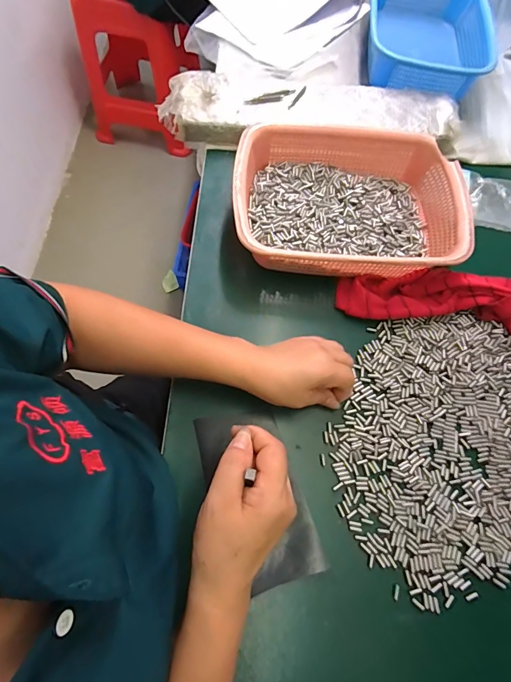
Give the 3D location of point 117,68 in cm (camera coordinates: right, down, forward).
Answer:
(-58.4, -114.5, 153.8)

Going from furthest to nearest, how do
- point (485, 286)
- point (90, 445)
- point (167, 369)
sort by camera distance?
point (485, 286)
point (167, 369)
point (90, 445)

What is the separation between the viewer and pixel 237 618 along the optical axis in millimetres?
263

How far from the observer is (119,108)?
1.39 m

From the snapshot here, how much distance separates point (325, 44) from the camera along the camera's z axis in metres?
0.68

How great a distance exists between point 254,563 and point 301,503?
0.14 m

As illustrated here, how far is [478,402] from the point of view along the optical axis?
1.467 feet

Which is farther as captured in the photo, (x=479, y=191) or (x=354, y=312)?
(x=479, y=191)

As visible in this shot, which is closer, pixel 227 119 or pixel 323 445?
pixel 323 445

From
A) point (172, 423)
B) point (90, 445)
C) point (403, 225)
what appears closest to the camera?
point (90, 445)

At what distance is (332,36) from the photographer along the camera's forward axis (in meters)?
0.69

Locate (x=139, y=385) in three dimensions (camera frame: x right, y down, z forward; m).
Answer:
(-0.185, 0.071, 0.578)

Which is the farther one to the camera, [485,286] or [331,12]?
[331,12]

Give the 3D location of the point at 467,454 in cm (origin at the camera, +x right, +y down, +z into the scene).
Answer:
(24.6, 13.1, 42.4)

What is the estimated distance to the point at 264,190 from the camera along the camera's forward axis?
1.653 ft

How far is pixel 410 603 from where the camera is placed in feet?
1.20

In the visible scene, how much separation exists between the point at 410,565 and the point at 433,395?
189 mm

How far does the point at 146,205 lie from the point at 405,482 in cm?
144.8

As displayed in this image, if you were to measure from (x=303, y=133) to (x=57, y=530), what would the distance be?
53.6cm

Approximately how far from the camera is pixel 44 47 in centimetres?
131.1

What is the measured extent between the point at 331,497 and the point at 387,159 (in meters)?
0.48

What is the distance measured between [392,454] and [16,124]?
1.28 meters

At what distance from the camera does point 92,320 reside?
1.129ft
